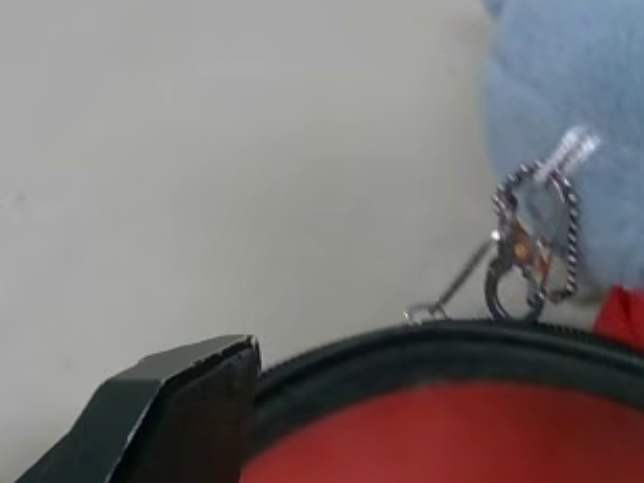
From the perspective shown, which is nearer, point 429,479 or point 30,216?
point 429,479

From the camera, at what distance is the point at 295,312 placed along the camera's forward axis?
213mm

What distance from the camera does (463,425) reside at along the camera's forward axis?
0.541 ft

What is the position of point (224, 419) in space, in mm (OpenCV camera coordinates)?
(-10, 19, 92)

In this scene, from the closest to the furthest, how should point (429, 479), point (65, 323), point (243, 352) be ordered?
point (243, 352) → point (429, 479) → point (65, 323)

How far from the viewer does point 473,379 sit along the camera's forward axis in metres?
0.168

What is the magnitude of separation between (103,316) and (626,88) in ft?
0.502

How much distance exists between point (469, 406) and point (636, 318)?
0.130ft

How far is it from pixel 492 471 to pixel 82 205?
0.163m

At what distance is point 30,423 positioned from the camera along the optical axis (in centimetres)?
22.3

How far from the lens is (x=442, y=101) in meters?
0.244

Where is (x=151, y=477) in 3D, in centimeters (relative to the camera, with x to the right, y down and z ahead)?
(-1.4, 2.0, 7.3)

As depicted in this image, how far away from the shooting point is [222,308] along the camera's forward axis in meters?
0.223

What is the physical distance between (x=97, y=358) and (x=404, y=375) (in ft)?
0.307

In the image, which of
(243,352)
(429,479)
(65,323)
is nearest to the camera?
(243,352)

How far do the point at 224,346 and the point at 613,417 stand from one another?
0.093 metres

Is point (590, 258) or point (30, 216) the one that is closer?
point (590, 258)

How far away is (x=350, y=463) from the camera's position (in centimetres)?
16.9

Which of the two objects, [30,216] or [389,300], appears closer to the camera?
[389,300]

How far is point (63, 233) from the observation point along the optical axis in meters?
0.264

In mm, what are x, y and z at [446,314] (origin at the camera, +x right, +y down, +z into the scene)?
(30, 18, 199)

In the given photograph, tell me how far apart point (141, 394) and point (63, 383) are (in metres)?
0.159

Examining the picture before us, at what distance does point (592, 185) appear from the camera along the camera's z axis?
0.160m
